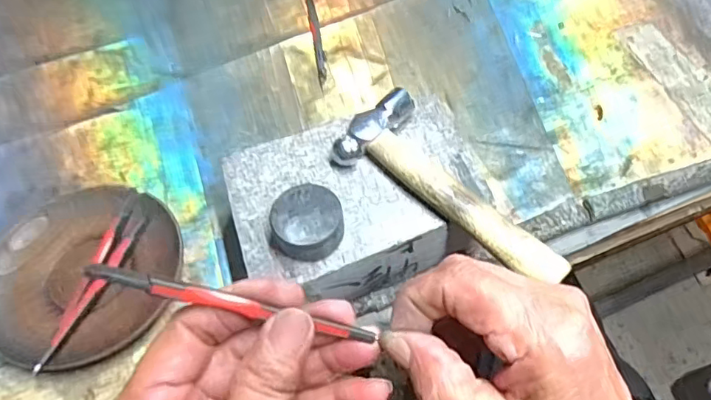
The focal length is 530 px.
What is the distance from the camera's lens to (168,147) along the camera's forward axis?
40.6 cm

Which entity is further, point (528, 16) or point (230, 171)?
point (528, 16)

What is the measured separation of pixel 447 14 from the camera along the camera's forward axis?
1.547 ft

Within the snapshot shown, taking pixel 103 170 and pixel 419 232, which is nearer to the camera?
pixel 419 232

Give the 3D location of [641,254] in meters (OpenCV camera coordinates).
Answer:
(0.532, 0.101, 0.947)

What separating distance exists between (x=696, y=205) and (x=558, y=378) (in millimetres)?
301

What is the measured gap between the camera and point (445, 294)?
0.19 metres

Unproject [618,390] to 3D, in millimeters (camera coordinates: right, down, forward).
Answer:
(91, 66, 179)

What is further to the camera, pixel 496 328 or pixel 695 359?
pixel 695 359

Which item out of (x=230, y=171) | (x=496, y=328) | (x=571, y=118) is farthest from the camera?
(x=571, y=118)

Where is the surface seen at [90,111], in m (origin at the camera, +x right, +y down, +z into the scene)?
(-0.201, -0.069, 0.430)

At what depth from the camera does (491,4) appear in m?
0.48

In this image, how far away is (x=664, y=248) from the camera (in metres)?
0.94

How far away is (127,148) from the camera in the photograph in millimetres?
408

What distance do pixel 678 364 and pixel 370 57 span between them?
0.77m

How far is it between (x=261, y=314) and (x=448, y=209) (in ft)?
0.43

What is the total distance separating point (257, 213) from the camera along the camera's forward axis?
31.5 cm

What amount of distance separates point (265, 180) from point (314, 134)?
0.142ft

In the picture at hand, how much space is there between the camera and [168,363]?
0.638ft

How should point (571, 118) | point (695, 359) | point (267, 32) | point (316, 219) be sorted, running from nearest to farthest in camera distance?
1. point (316, 219)
2. point (571, 118)
3. point (267, 32)
4. point (695, 359)

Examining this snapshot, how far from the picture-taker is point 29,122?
43.0 cm

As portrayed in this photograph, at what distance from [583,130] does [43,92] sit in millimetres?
425

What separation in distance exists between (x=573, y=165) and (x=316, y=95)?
0.685 feet
